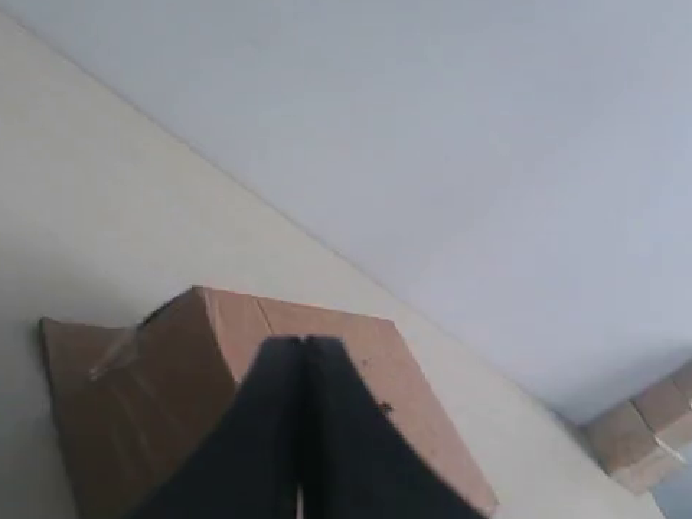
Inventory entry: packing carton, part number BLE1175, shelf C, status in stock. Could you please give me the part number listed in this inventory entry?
The part number is BLE1175.

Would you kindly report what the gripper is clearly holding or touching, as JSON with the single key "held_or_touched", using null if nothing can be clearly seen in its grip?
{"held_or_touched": null}

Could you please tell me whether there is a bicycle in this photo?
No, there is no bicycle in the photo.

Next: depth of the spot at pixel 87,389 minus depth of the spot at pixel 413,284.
About -50.5 cm.

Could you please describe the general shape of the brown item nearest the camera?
It is roughly box-shaped, with flat sides and straight edges.

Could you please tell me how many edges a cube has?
A cube has 12 edges.

